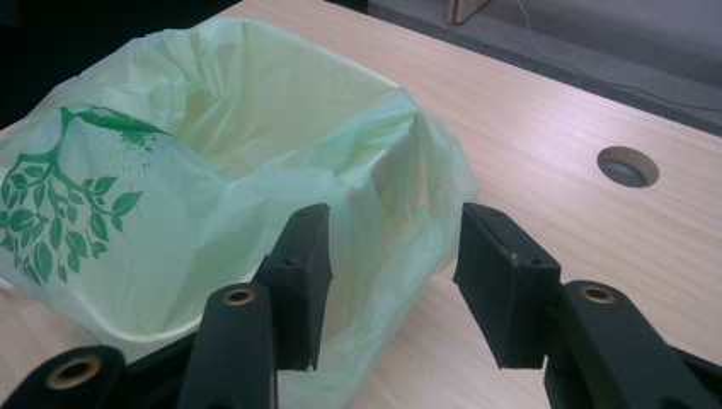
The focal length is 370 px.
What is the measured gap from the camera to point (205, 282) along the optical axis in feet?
0.38

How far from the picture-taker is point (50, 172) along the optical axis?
129mm

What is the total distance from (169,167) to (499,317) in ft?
0.37

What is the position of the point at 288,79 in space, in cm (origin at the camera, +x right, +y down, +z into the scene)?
(-4.2, -7.3, 21.4)

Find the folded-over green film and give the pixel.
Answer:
[256,171]

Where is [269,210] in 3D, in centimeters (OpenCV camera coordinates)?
(-2.8, 0.2, 11.6)

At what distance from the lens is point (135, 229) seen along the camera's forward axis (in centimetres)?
12.3

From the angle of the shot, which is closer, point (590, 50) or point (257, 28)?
point (257, 28)

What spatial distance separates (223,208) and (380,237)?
73 millimetres

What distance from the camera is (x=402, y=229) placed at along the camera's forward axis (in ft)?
0.61

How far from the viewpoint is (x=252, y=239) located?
0.366 ft

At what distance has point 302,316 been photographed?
2.86 inches

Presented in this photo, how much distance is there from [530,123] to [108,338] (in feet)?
1.23

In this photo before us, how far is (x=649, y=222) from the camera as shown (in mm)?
293

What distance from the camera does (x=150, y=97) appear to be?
20.9 centimetres

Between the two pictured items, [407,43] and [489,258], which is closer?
[489,258]

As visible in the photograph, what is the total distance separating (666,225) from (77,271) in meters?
0.38

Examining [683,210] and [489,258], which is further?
[683,210]
